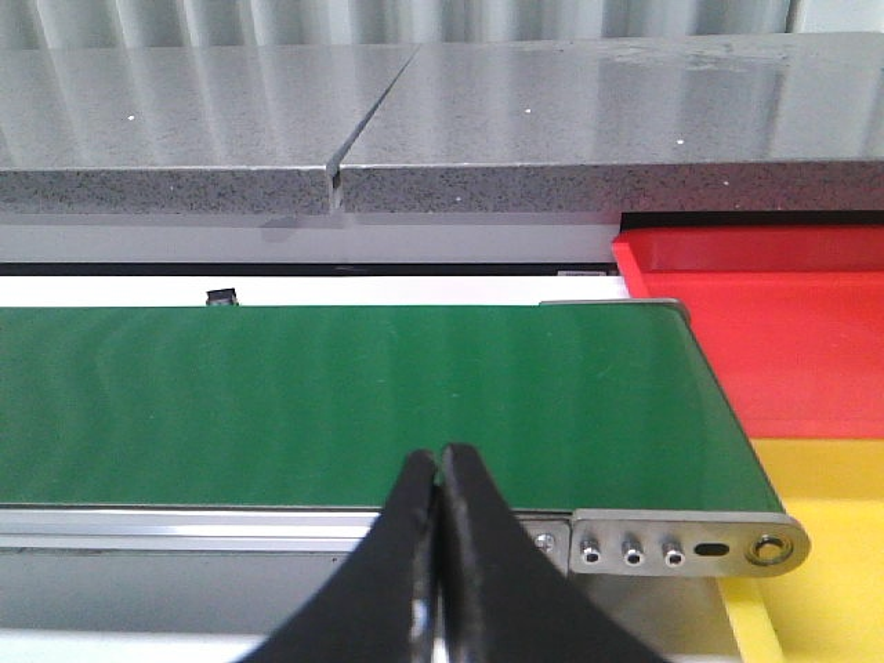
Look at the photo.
gripper to the yellow tray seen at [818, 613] move?? left right up down fwd back
15.0 centimeters right, then 13.9 centimeters down, then 12.1 centimeters forward.
Looking at the image, how far left or right of the fingertips is the green conveyor belt?
6.2 centimeters right.
Along the approach direction, how far is the green conveyor belt past the fingertips?
16.3 centimeters.
